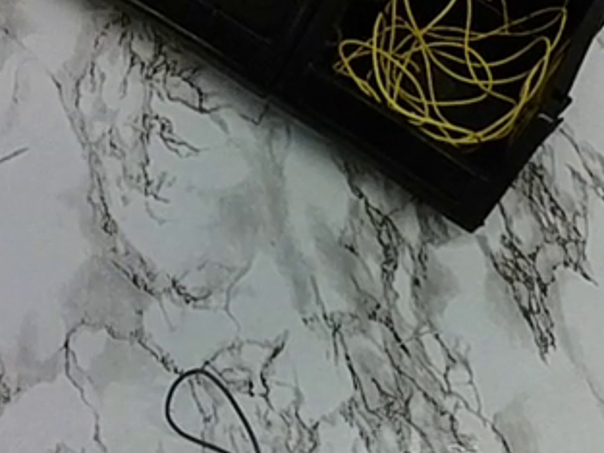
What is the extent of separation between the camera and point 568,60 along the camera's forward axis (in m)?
0.30

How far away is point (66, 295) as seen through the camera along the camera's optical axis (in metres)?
0.29

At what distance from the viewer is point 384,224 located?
0.34 m

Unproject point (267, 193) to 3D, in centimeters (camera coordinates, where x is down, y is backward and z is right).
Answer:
(-1.6, -33.2, -1.7)

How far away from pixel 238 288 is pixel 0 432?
12.9 centimetres

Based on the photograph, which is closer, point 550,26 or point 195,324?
point 195,324

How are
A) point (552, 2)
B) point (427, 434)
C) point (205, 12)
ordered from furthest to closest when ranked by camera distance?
point (552, 2) > point (205, 12) > point (427, 434)

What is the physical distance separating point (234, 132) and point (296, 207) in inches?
2.05

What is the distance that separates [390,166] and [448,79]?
8.8 centimetres

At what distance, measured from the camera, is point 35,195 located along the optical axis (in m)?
0.31

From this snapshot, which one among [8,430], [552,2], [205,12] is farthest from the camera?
[552,2]

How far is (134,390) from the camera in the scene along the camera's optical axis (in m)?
0.28

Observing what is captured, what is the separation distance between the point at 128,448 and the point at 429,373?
143 millimetres

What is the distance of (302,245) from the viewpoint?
12.71 inches

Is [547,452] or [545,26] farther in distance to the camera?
[545,26]

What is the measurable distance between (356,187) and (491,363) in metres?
0.11

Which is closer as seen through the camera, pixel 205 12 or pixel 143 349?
pixel 143 349

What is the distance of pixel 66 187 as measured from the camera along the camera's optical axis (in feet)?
1.03

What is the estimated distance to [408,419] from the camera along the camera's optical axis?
29.7 cm

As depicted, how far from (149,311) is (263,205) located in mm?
77

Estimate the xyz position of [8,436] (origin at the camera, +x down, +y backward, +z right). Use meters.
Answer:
(0.091, -0.266, -0.131)

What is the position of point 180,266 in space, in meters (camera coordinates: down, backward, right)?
(0.019, -0.310, -0.057)

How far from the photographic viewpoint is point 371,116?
308mm
